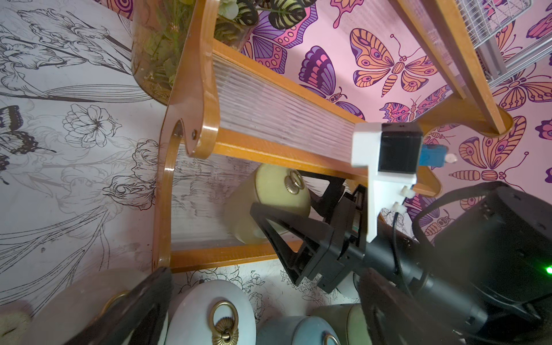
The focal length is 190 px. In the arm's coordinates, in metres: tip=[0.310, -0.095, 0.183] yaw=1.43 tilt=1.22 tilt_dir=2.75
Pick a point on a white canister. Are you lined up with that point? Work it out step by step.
White canister: at (274, 187)
Going straight down, the gripper lands at: (203, 299)
Gap right in the image ≈ 0.044 m
Gap up in the image ≈ 0.094 m
Image right, in the arm's axes = (cos(yaw), sin(yaw)) = (cos(1.43), sin(1.43)) = (0.140, 0.990)
Image up, in the arm's axes = (-sin(yaw), cos(yaw)) = (-0.990, 0.140)
Move = gap right · image right + gap up · image up = 0.044 · (0.140, 0.990) + 0.094 · (-0.990, 0.140) = (-0.087, 0.057) m
New position = tip + move = (0.310, -0.095) + (-0.087, 0.057) = (0.223, -0.038) m
Distance to move = √((-0.087)² + 0.057²) = 0.104 m
Lined up (within 0.02 m)? 0.104 ≥ 0.02, so no
